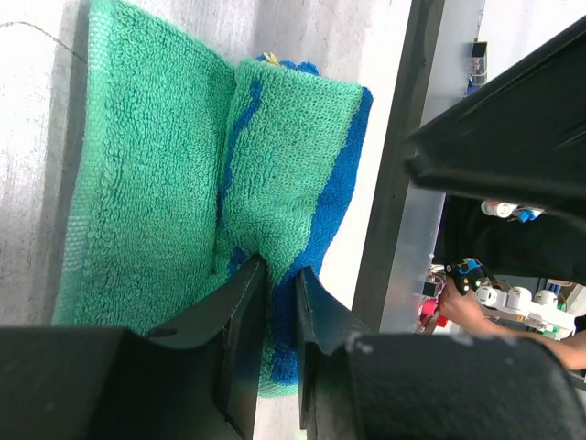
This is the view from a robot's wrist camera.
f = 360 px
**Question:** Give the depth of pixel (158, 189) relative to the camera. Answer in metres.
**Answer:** I'd estimate 0.118 metres.

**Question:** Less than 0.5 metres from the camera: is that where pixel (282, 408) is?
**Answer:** Yes.

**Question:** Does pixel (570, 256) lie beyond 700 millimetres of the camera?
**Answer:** Yes.

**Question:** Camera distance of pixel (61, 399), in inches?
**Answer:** Close to 1.2 inches.

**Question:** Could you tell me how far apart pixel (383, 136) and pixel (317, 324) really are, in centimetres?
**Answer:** approx 28.6 centimetres

